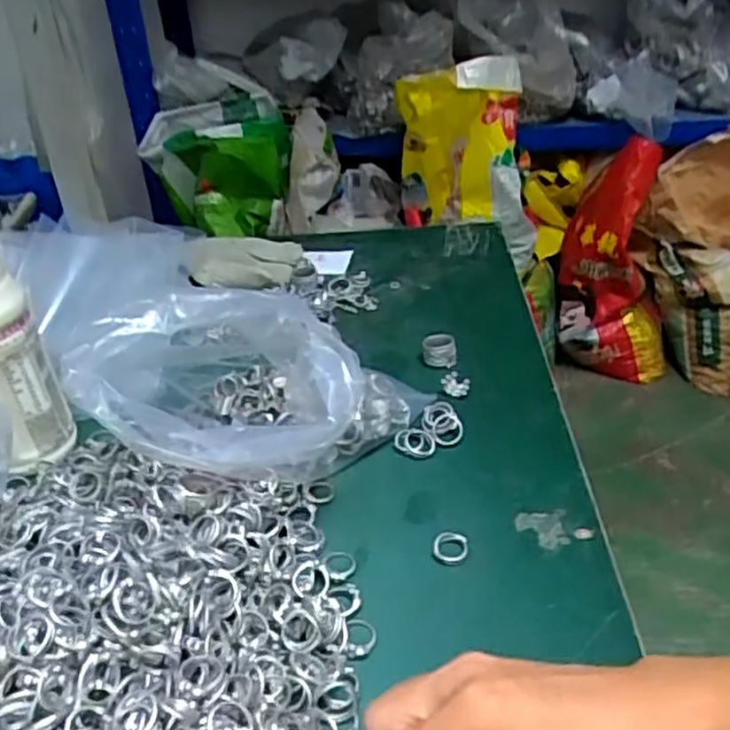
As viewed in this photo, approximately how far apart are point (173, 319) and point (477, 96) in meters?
1.259

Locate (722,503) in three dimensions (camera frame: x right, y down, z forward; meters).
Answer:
(0.726, 0.282, 1.444)

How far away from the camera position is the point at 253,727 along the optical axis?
1.048 ft

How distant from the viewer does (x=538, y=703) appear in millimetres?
259

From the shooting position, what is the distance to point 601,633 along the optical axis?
38.7 cm

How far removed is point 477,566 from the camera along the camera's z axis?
425mm

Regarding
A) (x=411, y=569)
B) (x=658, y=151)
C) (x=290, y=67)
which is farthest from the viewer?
(x=290, y=67)

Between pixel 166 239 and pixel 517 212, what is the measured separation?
108.8 centimetres

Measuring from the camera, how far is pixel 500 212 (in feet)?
5.095

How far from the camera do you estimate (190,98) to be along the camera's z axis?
1.653 m

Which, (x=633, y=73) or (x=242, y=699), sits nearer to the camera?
(x=242, y=699)

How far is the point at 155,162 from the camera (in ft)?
5.392

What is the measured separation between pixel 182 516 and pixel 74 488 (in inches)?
3.25

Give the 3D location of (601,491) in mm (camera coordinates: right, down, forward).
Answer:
(488, 261, 1469)

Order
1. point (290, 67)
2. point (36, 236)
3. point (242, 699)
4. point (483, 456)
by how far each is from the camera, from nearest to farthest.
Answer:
point (242, 699) < point (483, 456) < point (36, 236) < point (290, 67)

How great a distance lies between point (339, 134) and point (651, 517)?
1.139m

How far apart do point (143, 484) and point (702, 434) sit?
1.473m

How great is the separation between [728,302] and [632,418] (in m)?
0.360

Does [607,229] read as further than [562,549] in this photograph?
Yes

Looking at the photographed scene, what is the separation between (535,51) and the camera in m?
1.649

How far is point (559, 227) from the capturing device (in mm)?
1816

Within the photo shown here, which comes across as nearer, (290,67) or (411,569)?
(411,569)

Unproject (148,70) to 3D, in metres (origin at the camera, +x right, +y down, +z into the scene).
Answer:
(-0.506, -0.689, 1.661)
